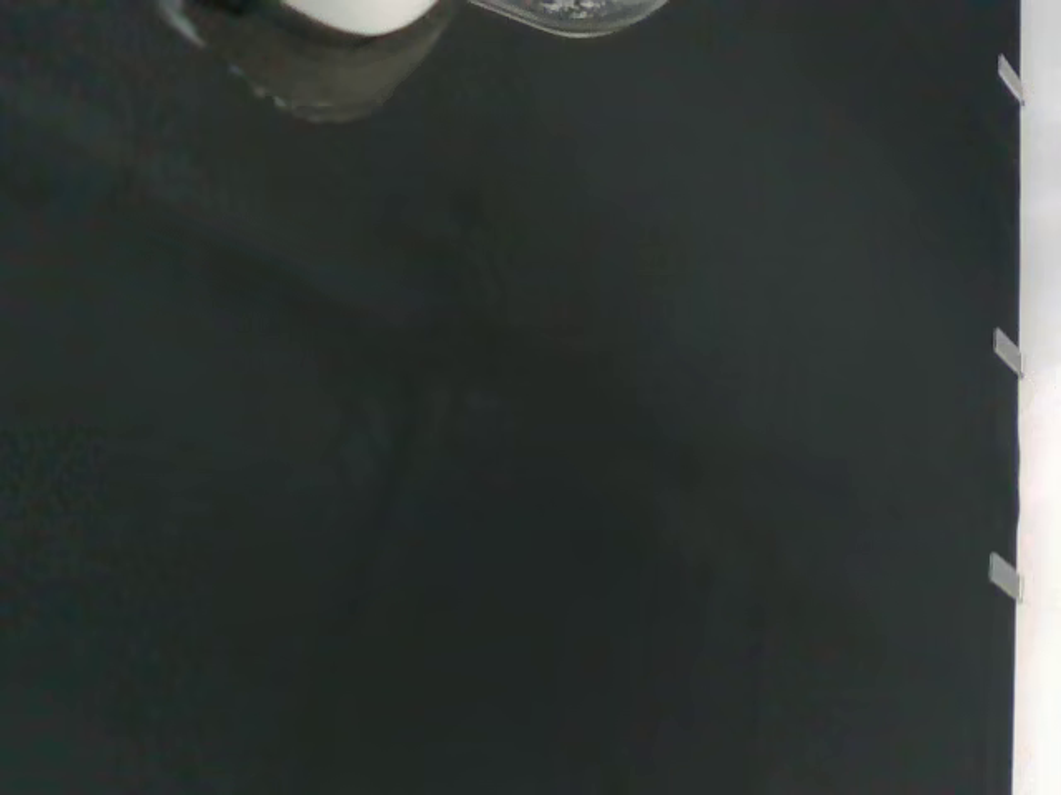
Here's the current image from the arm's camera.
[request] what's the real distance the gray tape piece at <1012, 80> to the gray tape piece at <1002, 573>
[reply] 42.2 cm
